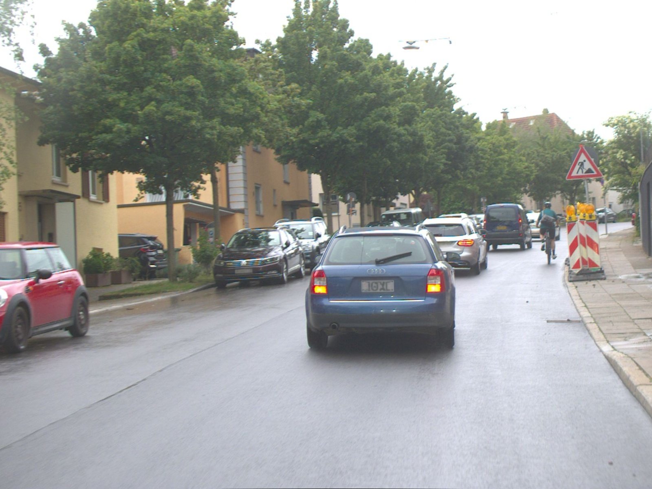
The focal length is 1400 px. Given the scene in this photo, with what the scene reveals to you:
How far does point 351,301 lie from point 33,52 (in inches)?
700

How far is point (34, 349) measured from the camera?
1740 cm

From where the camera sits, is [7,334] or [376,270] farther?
[7,334]

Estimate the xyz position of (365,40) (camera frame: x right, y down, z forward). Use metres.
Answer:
(1.67, -8.63, 59.51)

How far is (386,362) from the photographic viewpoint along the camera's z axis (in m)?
14.8

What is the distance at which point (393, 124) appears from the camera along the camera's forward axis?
2264 inches

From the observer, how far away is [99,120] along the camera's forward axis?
35930mm

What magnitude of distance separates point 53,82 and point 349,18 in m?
24.5

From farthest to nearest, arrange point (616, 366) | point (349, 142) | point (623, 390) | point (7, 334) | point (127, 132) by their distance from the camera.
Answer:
1. point (349, 142)
2. point (127, 132)
3. point (7, 334)
4. point (616, 366)
5. point (623, 390)

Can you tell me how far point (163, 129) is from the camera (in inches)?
1461

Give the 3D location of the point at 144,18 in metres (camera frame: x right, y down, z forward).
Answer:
(-4.65, -5.77, 35.86)

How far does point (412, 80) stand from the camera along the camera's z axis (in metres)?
64.1

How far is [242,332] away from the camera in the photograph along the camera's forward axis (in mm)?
18079

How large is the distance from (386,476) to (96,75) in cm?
2809

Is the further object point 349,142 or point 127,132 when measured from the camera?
point 349,142

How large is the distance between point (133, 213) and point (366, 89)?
11.5m

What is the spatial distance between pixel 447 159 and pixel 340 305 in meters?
56.7

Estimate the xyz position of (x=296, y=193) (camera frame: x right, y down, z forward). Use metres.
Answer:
(-1.35, -2.35, 65.06)

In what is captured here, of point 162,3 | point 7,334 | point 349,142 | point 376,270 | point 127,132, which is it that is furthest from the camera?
point 349,142

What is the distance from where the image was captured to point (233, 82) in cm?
3604

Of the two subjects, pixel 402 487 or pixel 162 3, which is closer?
pixel 402 487

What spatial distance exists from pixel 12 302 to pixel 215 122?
18.6m

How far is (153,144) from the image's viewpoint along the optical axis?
35.7m
